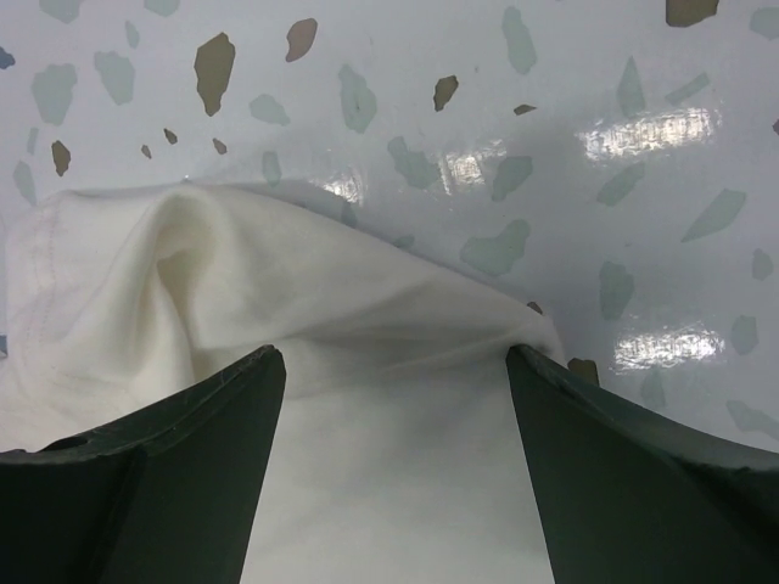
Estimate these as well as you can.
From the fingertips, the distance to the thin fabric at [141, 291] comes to 9.2 centimeters.
